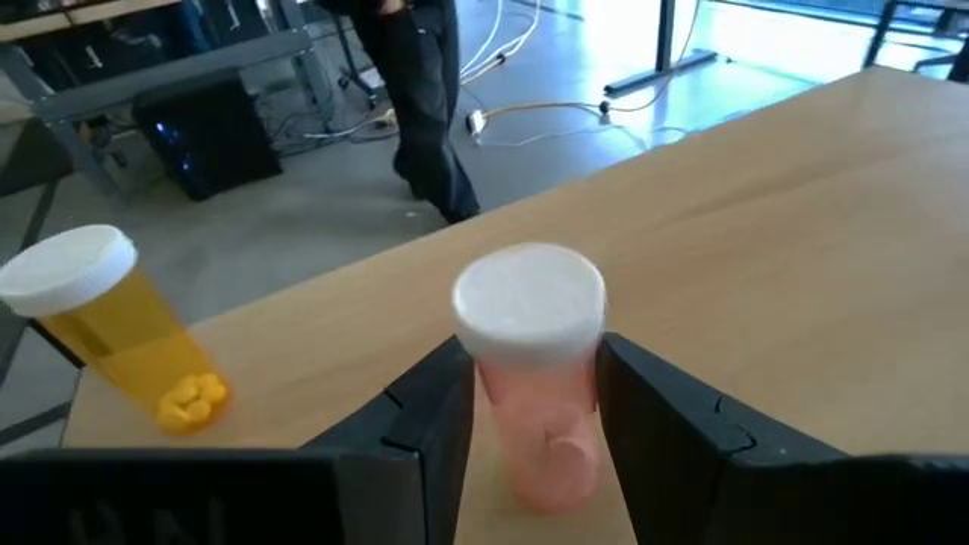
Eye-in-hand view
Q1. In the approach direction, what's the distance between the fingertips and the white cap at <62, 273>? Use cm. Digits only.
A1. 1

Q2. how much to move the arm left or right and up or down so it lines up with the white cap at <62, 273>
Use cm.
A2. 11 left, 2 up

Q3. Is it an upward or downward move in the gripper's image to point at the red-pink medicine bottle at <530, 292>?
A3. up

